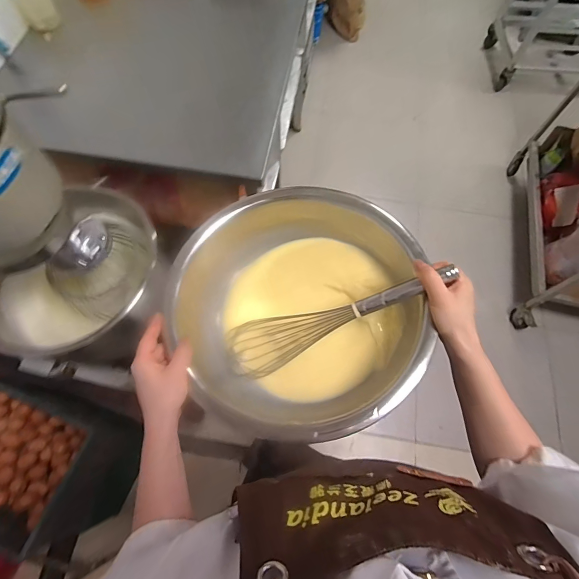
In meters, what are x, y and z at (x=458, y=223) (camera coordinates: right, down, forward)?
(1.008, -0.397, 2.054)

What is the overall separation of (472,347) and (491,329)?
66.70 inches

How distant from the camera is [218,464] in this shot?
4.129 feet

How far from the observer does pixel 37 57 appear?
1087 millimetres

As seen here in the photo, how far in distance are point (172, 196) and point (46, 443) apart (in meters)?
0.84

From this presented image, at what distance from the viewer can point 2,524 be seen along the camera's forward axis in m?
0.91

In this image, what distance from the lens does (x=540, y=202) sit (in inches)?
67.51

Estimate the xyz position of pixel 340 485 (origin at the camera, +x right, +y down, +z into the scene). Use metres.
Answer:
(0.046, 0.176, 0.309)

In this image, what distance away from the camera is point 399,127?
2035 millimetres

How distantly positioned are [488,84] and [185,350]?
2.64 metres

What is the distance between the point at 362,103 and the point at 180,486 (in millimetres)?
2228

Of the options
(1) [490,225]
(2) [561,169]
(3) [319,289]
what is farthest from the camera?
(1) [490,225]

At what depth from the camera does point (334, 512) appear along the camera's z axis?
0.935ft

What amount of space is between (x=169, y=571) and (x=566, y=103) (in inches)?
93.42

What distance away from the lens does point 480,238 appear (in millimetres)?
2034

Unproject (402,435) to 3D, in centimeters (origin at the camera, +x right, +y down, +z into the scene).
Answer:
(47.8, 61.3, 144.8)

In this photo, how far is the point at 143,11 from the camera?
1227 mm

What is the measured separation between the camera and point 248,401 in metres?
0.55

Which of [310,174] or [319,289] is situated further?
[310,174]

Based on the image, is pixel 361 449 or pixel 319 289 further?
pixel 361 449

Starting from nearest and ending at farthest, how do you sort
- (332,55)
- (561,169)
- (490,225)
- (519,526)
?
(519,526)
(561,169)
(490,225)
(332,55)

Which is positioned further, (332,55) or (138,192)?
(332,55)

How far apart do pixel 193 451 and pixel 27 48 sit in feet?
4.70
